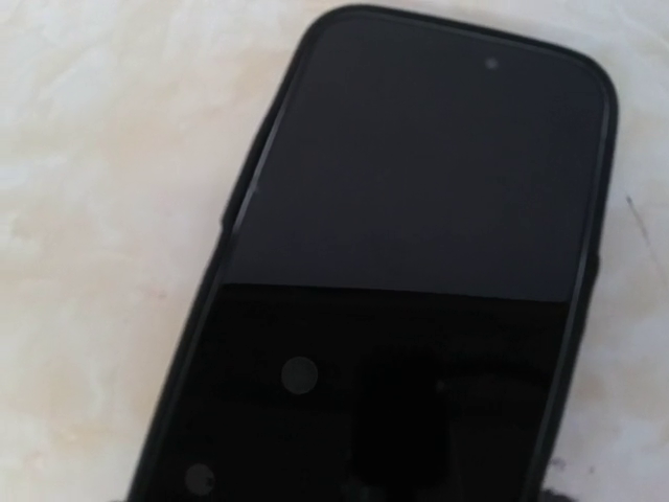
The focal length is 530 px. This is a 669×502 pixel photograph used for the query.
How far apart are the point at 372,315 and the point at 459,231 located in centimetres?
2.4

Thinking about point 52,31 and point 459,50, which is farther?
point 52,31

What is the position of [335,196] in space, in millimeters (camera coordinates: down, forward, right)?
(-11, 109, 1)

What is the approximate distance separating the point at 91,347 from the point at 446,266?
8.1 centimetres

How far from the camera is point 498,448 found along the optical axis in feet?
0.31

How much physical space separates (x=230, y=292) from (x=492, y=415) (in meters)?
0.06

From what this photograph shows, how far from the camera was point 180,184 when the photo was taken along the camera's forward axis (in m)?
0.13

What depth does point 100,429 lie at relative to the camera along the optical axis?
0.363ft

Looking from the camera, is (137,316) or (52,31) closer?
(137,316)

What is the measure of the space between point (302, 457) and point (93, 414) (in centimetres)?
5.1

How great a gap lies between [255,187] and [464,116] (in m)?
0.05

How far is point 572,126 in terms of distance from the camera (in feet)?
0.37

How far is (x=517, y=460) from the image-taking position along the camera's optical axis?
0.09 m

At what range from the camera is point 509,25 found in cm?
13.2

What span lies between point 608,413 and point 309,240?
0.241 ft

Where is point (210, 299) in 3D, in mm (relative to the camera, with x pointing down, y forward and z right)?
(10, 106, -24)

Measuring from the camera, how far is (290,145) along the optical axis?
0.11 meters

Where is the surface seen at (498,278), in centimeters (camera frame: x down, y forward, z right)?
(0.5, 10.2, 3.3)

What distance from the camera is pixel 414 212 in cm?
10.7

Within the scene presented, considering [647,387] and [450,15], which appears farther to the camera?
[450,15]

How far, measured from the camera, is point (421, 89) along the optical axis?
0.373 feet
